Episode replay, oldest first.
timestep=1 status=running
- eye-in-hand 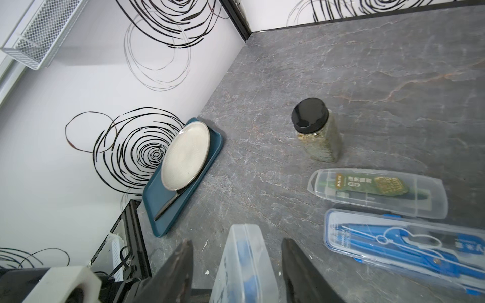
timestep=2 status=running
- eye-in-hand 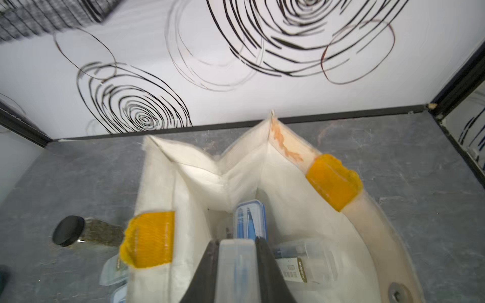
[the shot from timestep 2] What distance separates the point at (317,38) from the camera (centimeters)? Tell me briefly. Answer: Roughly 31.6 cm.
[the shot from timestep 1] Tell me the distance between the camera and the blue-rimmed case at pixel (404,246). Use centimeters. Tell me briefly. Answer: 17.8 cm, roughly.
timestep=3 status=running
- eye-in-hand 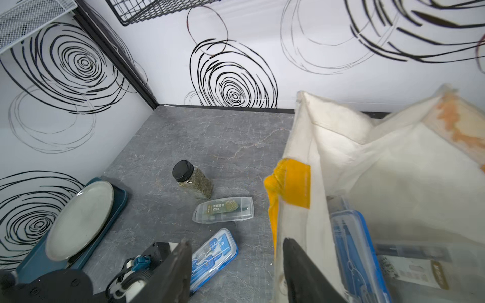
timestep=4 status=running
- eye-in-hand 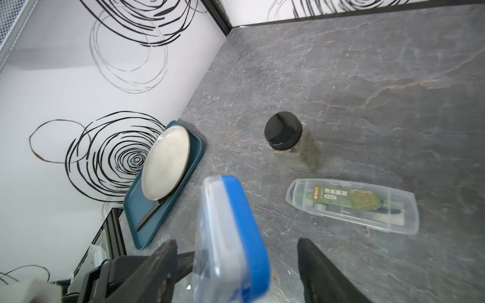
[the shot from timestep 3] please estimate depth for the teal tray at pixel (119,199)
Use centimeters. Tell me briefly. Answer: Roughly 48.8 cm.
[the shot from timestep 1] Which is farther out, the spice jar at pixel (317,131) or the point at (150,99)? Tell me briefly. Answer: I think the point at (150,99).
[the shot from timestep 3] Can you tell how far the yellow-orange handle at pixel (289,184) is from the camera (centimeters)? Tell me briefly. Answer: It's about 15.2 cm away.
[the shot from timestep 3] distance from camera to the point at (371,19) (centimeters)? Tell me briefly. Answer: The point at (371,19) sits about 30.0 cm away.
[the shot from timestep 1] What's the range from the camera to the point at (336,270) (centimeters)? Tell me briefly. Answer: It's 21.5 cm away.
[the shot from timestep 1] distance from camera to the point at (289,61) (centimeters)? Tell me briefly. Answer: Estimated at 42.5 cm.
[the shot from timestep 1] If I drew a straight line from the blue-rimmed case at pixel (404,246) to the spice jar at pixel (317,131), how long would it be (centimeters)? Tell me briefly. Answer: About 14.3 cm apart.
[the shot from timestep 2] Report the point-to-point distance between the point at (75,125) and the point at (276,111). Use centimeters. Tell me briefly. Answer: 66.2 cm
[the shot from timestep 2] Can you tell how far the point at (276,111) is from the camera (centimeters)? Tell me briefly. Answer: The depth is 45.2 cm.
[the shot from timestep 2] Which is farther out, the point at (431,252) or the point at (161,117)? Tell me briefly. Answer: The point at (161,117), I'd say.
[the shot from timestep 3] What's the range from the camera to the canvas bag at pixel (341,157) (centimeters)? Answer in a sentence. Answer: The camera is 18.8 cm from the canvas bag at pixel (341,157).
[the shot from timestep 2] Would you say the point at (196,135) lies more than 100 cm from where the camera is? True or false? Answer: False.
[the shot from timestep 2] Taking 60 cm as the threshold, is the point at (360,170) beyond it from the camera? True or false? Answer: False.
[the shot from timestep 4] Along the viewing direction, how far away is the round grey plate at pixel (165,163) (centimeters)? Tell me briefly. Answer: It's about 48.3 cm away.
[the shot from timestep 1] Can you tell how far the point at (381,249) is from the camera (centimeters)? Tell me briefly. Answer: The point at (381,249) sits about 18.8 cm away.
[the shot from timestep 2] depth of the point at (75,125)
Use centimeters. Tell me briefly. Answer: Its depth is about 57.1 cm.
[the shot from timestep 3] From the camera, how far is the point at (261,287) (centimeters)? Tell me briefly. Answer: That's 28.0 cm.
